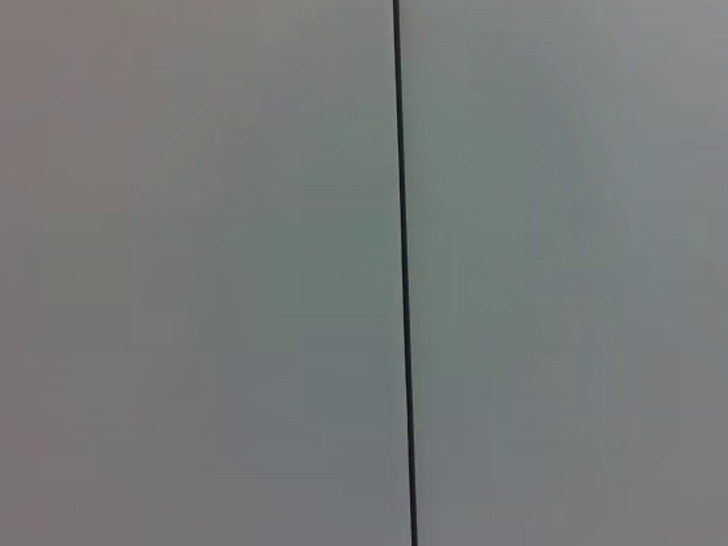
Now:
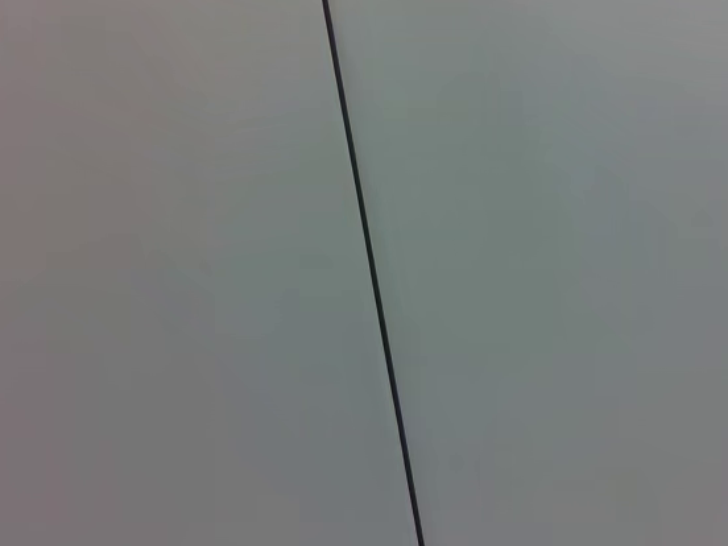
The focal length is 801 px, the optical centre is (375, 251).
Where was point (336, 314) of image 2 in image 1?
[361, 287]
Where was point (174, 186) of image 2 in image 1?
[213, 129]
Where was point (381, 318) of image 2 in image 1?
[407, 299]
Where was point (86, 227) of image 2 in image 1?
[117, 157]
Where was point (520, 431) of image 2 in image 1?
[535, 439]
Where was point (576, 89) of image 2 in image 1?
[647, 90]
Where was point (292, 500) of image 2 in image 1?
[286, 472]
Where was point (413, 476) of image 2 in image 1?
[416, 468]
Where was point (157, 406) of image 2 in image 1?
[162, 352]
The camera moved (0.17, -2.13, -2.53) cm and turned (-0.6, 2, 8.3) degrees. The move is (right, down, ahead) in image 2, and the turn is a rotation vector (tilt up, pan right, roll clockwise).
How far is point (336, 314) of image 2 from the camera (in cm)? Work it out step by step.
Same point in image 1: (361, 287)
Lens distortion: small
Without the rotation = (361, 287) rotated by (0.6, -2, -8.3) degrees = (338, 282)
Shift in y = 282 - 314 = -32 px
Pixels from centre = 282 - 251 = 31 px
Depth = (focal length × move down - pixels from centre × move ahead) / shift = (801 × (-2.13) - 31 × (-2.53)) / (-32) = (-1706.13 - (-78.43)) / (-32) = -1627.7 / (-32) = 50.9 cm
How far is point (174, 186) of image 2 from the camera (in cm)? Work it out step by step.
Same point in image 1: (213, 129)
Lens distortion: small
Without the rotation = (213, 129) rotated by (0.6, -2, -8.3) degrees = (167, 146)
Shift in y = 146 - 186 = -40 px
Pixels from centre = 146 - 251 = -105 px
Depth = (focal length × move down - pixels from centre × move ahead) / shift = (801 × (-2.13) - (-105) × (-2.53)) / (-40) = (-1706.13 - 265.65) / (-40) = -1971.78 / (-40) = 49.3 cm
